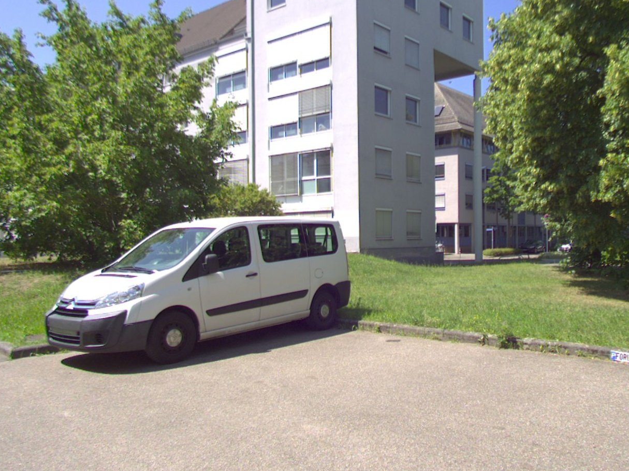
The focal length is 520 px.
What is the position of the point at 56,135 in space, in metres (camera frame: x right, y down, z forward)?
(-7.22, -2.75, 15.13)

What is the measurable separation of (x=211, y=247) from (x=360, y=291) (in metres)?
5.02

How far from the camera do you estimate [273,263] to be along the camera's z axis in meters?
7.95

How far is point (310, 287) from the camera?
858 cm

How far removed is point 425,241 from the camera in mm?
28694

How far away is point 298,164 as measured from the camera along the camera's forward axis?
27135 millimetres

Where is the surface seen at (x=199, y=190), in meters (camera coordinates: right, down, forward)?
(-3.07, -1.17, 14.18)

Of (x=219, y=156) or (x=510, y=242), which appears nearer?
(x=219, y=156)

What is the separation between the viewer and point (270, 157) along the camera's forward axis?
28411 mm

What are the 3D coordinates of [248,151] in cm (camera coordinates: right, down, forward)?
(-365, -463, 2947)

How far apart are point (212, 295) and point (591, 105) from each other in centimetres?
934

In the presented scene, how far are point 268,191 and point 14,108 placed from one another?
1305 centimetres

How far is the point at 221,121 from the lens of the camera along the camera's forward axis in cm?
1436

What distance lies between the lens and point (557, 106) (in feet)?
37.7

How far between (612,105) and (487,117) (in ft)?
19.0

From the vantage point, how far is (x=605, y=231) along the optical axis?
1150 cm

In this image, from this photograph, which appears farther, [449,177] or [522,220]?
[522,220]

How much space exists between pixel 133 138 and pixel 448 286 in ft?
29.2

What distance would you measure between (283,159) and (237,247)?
20.1 m

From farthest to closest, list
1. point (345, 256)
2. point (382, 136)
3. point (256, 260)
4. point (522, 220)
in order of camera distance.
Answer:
point (522, 220)
point (382, 136)
point (345, 256)
point (256, 260)

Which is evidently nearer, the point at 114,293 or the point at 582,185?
the point at 114,293

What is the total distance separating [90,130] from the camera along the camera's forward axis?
15698 mm

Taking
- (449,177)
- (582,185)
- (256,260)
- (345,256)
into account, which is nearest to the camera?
(256,260)
